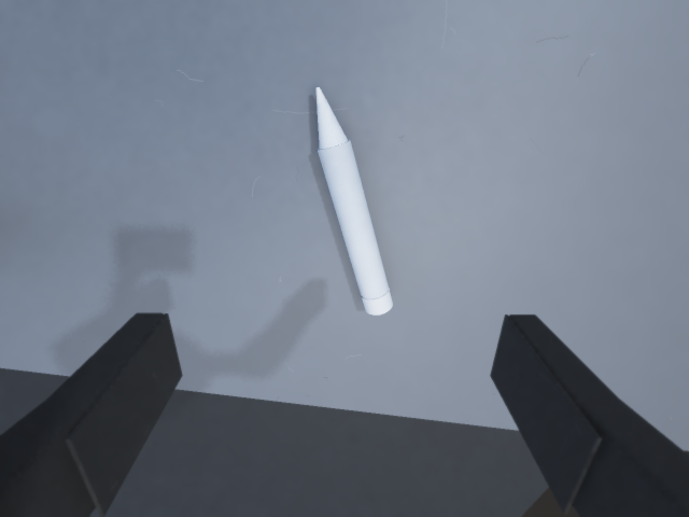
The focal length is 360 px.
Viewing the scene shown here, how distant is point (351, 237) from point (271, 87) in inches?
3.39

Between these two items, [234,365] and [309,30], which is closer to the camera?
[309,30]

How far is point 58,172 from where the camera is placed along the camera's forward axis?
0.197 m

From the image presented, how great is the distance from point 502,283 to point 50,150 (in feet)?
0.891

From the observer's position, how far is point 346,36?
0.170 m

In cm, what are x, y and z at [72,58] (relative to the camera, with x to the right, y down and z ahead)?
(-13.2, -9.7, 17.4)

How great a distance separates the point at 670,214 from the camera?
20.7 cm

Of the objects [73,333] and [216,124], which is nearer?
[216,124]

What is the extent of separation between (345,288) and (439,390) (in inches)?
4.42

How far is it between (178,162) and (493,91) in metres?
0.170

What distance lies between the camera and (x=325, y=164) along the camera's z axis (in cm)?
18.0

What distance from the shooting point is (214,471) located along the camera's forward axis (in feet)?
1.003

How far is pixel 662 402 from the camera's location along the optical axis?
0.270 m

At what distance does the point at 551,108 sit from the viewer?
0.601 feet

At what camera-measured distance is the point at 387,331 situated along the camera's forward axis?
0.242m

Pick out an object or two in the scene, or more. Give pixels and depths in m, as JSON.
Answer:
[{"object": "marker", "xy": [351, 209], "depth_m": 0.188}]

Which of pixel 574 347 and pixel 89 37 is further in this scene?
pixel 574 347

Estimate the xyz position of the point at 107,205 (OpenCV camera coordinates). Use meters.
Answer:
(-0.136, -0.031, 0.205)
